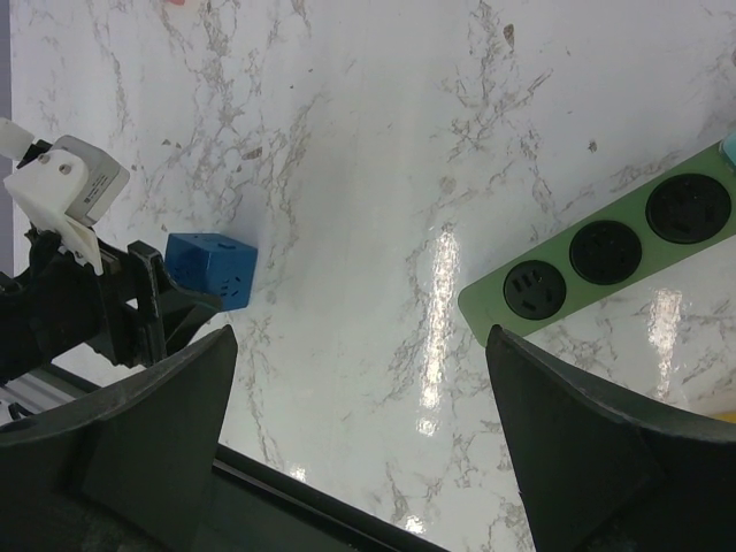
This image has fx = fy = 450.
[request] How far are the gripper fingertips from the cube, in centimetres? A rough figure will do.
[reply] 27 cm
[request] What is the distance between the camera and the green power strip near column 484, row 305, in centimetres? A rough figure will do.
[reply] 29 cm
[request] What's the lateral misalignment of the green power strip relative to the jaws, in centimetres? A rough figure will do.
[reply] 8 cm to the right
